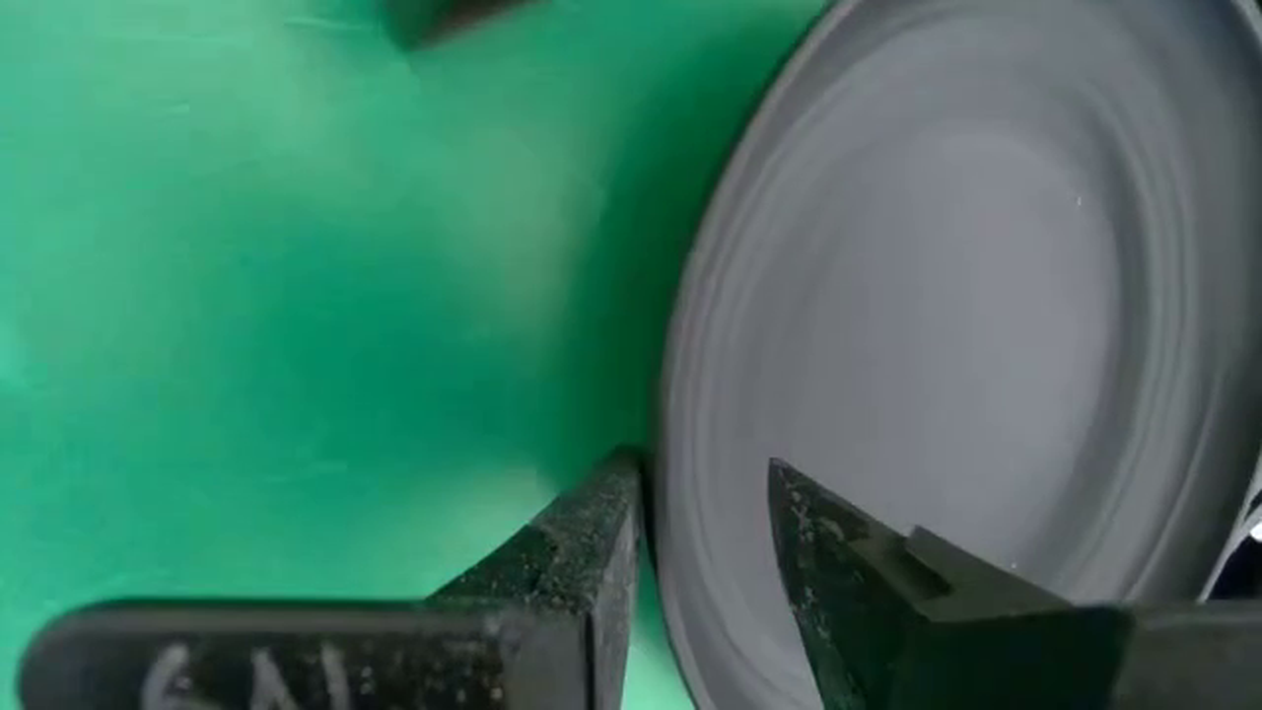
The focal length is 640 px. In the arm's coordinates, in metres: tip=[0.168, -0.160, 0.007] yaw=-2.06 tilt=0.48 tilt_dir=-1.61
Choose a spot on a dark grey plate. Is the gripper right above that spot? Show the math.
Dark grey plate: pixel (967, 296)
Spot straight below the gripper: (680, 457)
Offset right in the picture ≈ 0.081 m
Offset up in the picture ≈ 0.026 m
Picture right, in the arm's axes = (cos(yaw), sin(yaw)) = (cos(-2.06), sin(-2.06)) = (-0.470, -0.883)
Picture up, in the arm's axes = (-sin(yaw), cos(yaw)) = (0.883, -0.470)
Move = offset right × picture right + offset up × picture up = 0.081 × (-0.470, -0.883) + 0.026 × (0.883, -0.470) = (-0.015, -0.084) m
New position = tip + move = (0.168, -0.160) + (-0.015, -0.084) = (0.153, -0.244) m
Length of the move = √((-0.015)² + (-0.084)²) = 0.085 m
Lined up (within 0.02 m)? 0.085 ≥ 0.02, so no
